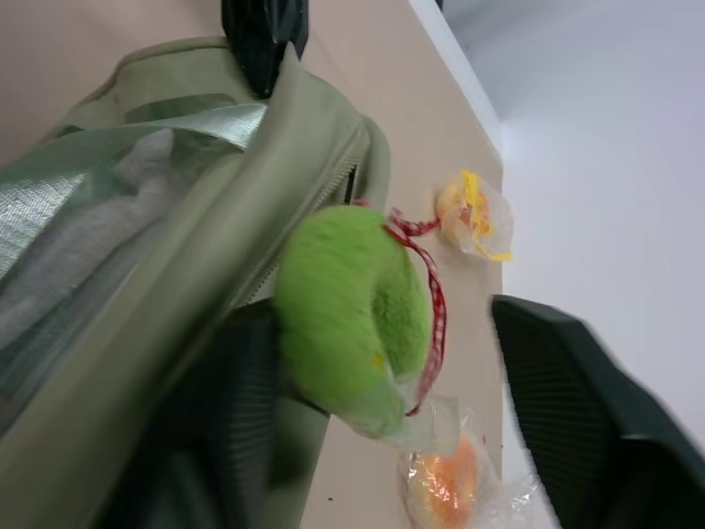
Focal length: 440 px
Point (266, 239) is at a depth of 10.9 cm.
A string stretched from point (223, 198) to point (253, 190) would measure 0.8 cm.
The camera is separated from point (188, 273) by 9.3 cm.
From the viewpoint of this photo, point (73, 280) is 12.9 cm away.
